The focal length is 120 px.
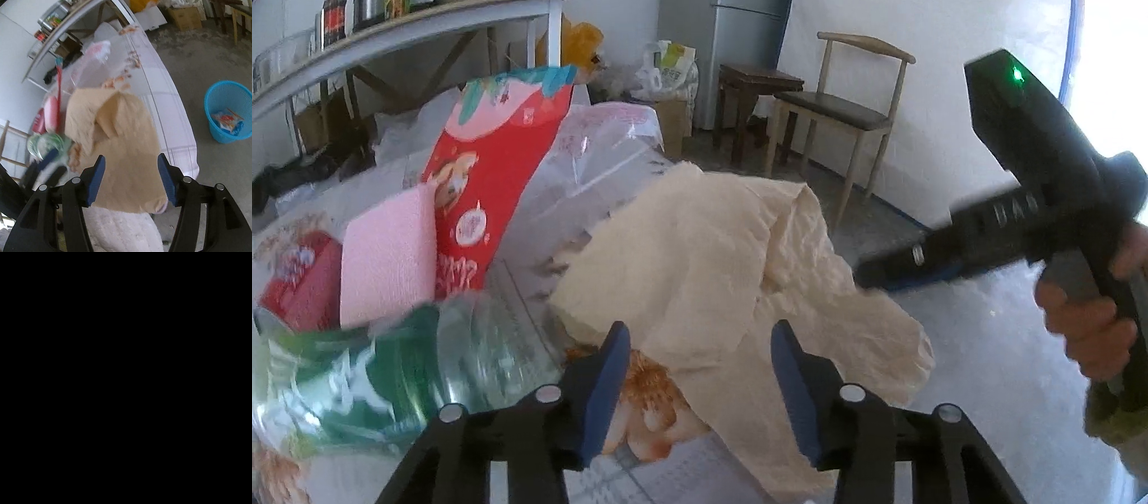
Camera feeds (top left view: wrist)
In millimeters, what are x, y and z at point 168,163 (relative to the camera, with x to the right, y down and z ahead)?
(36, 32, 94)

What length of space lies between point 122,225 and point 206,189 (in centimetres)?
19.7

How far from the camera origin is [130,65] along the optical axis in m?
0.23

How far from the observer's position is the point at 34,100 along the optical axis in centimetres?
135.1

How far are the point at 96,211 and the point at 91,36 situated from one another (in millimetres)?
1505

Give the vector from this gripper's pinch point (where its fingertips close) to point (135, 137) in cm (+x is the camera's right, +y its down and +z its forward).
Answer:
(0.7, -2.5, 2.5)

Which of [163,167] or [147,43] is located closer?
[163,167]

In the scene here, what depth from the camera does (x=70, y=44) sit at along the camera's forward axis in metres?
1.35

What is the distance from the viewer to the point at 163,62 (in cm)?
83.9

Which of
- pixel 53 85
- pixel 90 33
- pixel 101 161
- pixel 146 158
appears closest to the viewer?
pixel 101 161

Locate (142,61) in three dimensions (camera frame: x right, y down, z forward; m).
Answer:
(0.034, -0.139, 0.230)

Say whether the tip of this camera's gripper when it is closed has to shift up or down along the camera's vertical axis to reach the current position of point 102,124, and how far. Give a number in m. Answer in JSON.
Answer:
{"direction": "up", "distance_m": 0.041}

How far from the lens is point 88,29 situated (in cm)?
120.9

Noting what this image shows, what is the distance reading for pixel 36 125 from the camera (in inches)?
12.50

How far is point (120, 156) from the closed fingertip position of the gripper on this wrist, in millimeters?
34

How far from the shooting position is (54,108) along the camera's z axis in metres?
0.28

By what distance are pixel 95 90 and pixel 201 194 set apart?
0.16 metres

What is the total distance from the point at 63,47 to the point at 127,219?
1.87 metres

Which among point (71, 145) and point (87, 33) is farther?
point (87, 33)

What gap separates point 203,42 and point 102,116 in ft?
3.78

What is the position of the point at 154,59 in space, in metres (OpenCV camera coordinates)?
(0.063, -0.152, 0.236)

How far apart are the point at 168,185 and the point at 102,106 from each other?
116 millimetres

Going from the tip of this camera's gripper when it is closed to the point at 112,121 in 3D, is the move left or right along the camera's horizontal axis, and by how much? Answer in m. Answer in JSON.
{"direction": "left", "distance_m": 0.024}

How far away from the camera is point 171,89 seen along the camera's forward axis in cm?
19.4

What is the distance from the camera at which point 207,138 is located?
1.620 ft

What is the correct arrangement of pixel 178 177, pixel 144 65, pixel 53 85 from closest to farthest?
pixel 178 177
pixel 144 65
pixel 53 85
